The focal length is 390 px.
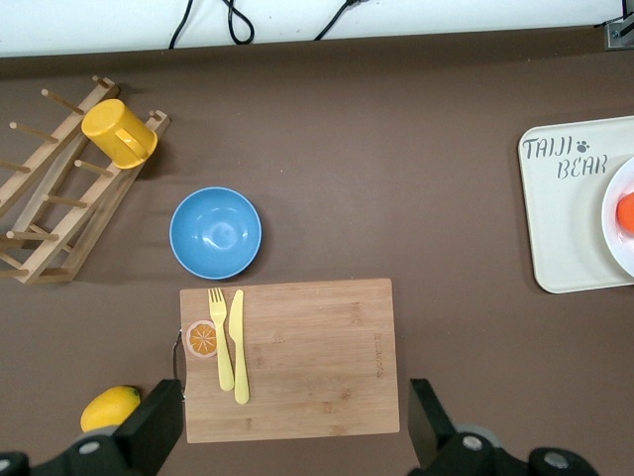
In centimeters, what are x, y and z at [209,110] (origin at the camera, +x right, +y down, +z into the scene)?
(-18.0, -21.4, 62.1)

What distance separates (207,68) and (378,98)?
284mm

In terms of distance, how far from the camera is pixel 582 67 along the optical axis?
62.0 centimetres

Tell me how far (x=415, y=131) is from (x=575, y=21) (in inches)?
12.47

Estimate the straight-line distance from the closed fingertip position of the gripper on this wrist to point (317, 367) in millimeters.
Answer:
444

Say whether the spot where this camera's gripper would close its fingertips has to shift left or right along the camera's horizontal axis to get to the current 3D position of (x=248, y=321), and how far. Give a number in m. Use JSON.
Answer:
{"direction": "left", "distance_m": 0.101}

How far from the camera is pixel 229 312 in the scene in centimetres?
59.1

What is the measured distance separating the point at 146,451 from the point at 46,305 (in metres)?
0.626

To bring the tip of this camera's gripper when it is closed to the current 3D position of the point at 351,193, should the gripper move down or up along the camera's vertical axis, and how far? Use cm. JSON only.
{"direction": "up", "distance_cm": 14.0}

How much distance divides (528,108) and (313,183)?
0.370 meters

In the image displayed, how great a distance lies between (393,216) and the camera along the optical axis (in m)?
0.613

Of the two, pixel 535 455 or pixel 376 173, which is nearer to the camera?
pixel 535 455

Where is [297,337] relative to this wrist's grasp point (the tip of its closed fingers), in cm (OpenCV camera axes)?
(-2.4, 8.4, 42.7)

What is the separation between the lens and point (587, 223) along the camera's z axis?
0.610m

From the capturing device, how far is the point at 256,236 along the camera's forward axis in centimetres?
57.9

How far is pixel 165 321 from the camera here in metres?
0.609

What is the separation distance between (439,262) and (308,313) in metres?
0.222

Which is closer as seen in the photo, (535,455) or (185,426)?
(535,455)

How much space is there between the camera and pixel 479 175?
0.615 metres

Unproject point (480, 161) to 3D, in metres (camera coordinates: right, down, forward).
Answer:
(0.259, -0.131, 0.616)

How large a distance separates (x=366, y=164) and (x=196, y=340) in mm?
383

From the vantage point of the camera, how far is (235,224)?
600 millimetres

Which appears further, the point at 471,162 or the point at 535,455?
the point at 471,162

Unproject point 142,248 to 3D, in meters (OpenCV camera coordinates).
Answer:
(-0.286, 0.010, 0.614)

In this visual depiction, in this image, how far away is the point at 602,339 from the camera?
604mm
